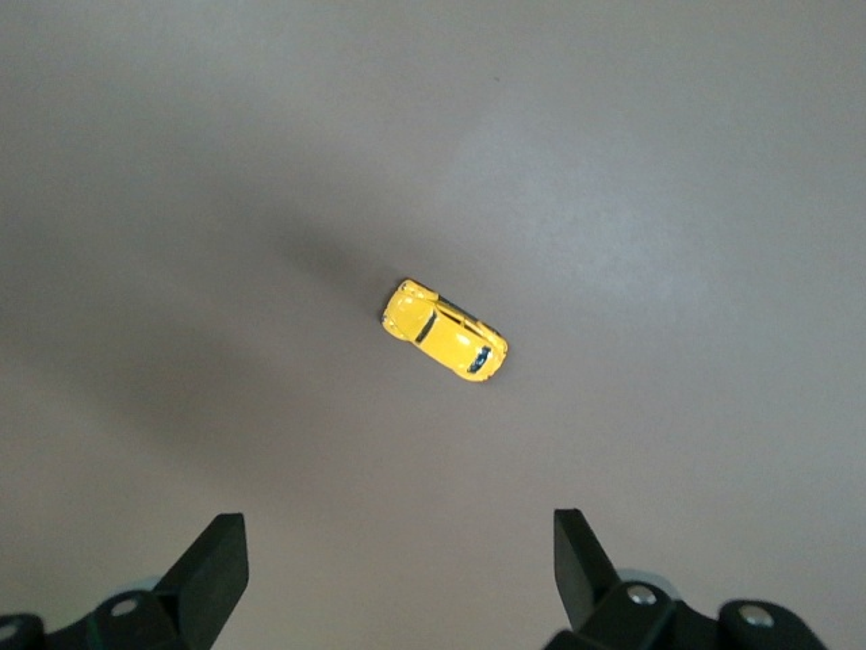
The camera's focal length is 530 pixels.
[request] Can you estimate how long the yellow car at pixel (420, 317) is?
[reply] About 10.1cm.
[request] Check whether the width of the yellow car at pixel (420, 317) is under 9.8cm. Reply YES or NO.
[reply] YES.
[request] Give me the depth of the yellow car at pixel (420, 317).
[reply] About 39.9cm.
